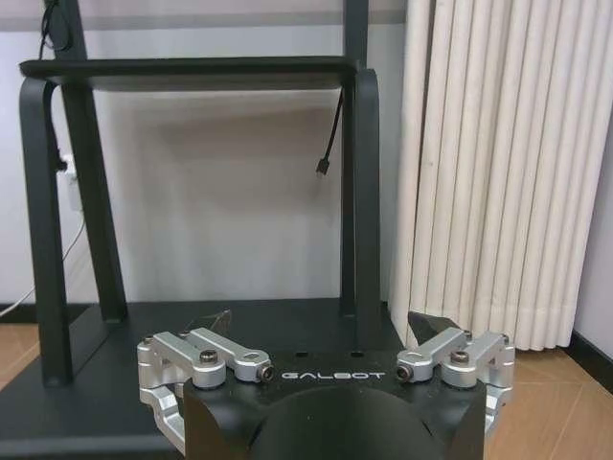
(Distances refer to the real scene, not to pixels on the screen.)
What is the distance between pixel [70, 252] and pixel [69, 280], measured point to point?
Answer: 8.0 cm.
Tell me by how much pixel [69, 280] is farther from the camera than pixel [541, 423].
Answer: 31.8 cm.
Report the depth value at pixel [119, 229].
Answer: 92.5 cm.
So how far is pixel [119, 229] from pixel [541, 423]?
Answer: 97.7 cm.
